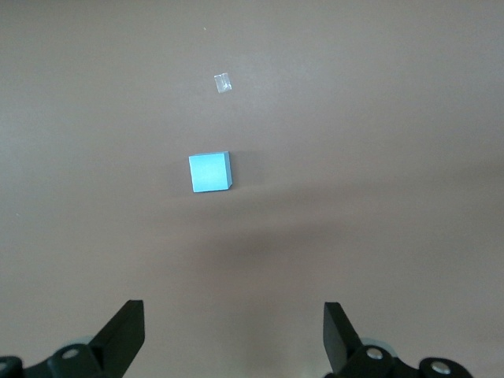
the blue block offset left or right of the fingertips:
2.5 inches left
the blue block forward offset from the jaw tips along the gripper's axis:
14.1 inches
